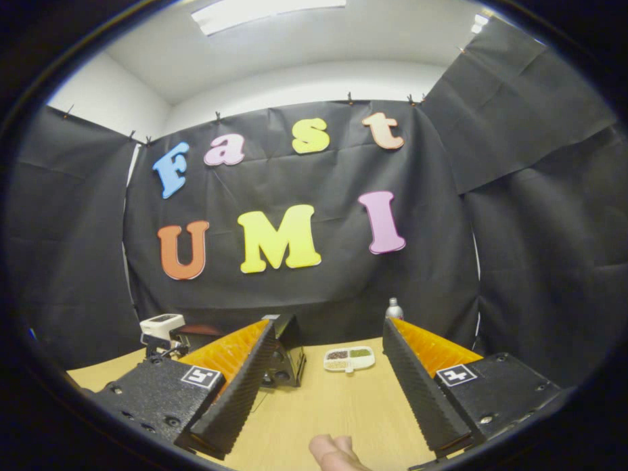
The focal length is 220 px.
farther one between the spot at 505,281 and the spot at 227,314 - the spot at 227,314
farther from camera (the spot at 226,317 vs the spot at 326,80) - the spot at 326,80
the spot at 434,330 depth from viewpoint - 774 millimeters
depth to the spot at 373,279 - 847 millimeters
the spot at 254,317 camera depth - 839 millimeters
